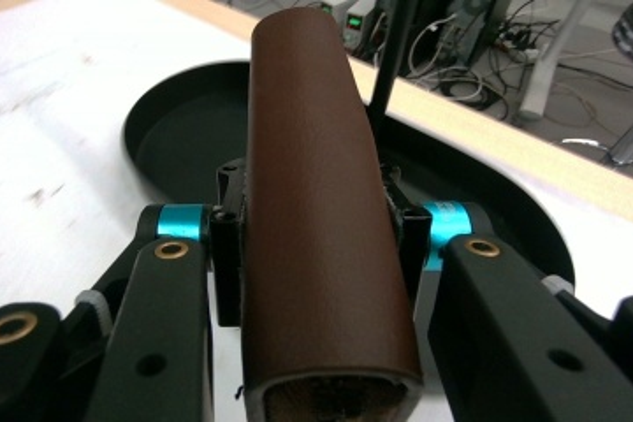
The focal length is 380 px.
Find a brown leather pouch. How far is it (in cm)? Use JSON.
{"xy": [327, 336], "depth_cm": 6.7}
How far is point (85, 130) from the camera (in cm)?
30.6
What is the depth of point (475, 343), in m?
0.062
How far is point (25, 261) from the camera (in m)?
0.230
